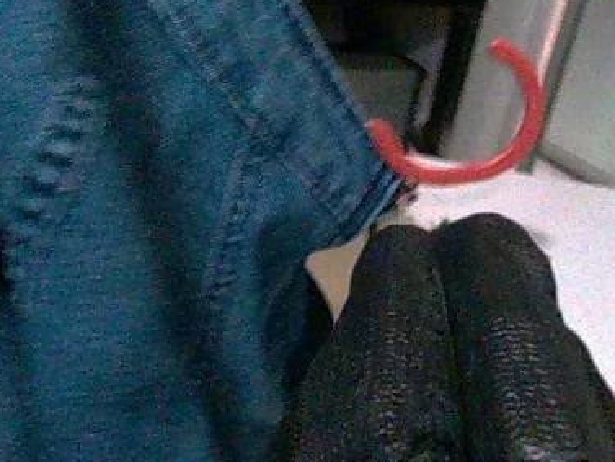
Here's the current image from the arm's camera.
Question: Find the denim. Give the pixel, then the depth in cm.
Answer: (54, 203), 13.1 cm

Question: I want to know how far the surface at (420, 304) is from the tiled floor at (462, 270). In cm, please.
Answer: I can't find the tiled floor in this picture.

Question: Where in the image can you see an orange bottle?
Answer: The camera can't see the orange bottle from here.

